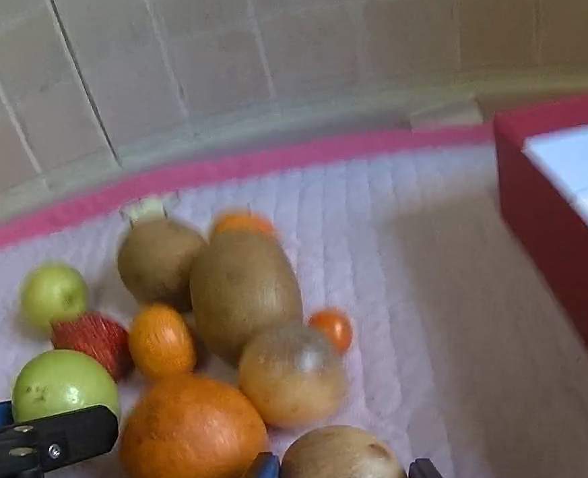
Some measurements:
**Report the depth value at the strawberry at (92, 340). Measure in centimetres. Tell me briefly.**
From the lens, the strawberry at (92, 340) is about 23.5 centimetres away.

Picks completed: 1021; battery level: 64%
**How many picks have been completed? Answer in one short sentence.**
1021 picks have been completed.

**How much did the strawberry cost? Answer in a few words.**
Can't tell from the photo.

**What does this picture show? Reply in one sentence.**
A cluster of assorted round produce in green, orange, red and brown lies on a pale quilted mat with a pink edge, with a red box at the right and gripper parts at the bottom.

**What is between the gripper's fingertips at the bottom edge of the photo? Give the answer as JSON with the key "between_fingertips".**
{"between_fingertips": "round tan object"}

